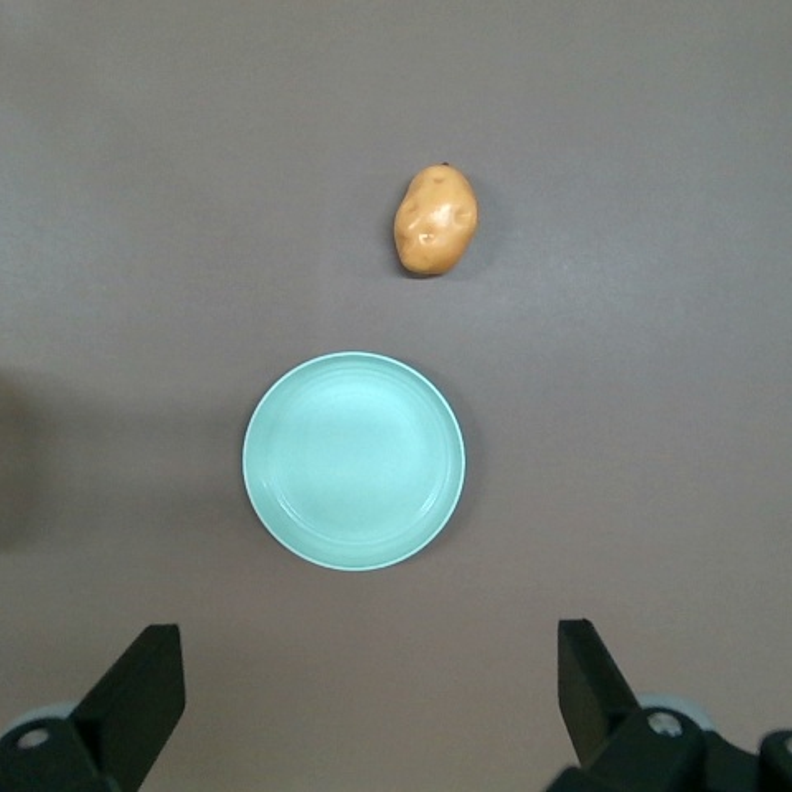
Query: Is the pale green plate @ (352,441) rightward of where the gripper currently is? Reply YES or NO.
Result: NO
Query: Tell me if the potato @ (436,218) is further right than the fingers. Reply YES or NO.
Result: YES
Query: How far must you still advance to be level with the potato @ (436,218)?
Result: 38.7 cm
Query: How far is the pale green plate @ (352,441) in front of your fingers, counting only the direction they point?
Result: 42.4 cm
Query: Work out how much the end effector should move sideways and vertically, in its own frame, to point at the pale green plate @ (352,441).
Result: 5.1 cm left, then 4.2 cm down
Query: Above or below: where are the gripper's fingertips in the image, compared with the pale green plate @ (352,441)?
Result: below
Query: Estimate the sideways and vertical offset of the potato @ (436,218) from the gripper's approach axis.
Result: 2.4 cm right, then 15.1 cm up
